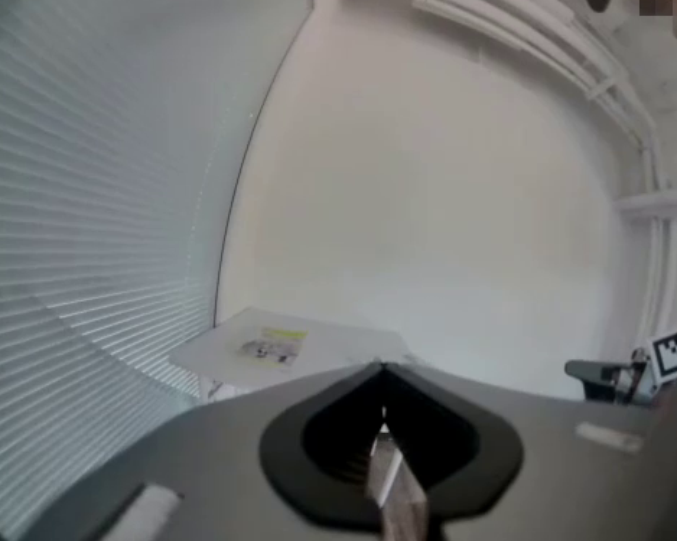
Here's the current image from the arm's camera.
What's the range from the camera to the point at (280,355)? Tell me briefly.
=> Maybe 0.669 m.
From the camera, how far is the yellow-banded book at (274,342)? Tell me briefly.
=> Somewhere near 0.745 m.
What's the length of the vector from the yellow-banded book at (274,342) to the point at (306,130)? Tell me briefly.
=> I'd say 0.987 m.
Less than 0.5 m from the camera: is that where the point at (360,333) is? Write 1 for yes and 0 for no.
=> 0
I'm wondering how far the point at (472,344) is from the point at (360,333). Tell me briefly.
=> I get 0.608 m.
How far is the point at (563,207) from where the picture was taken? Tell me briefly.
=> Approximately 0.886 m.
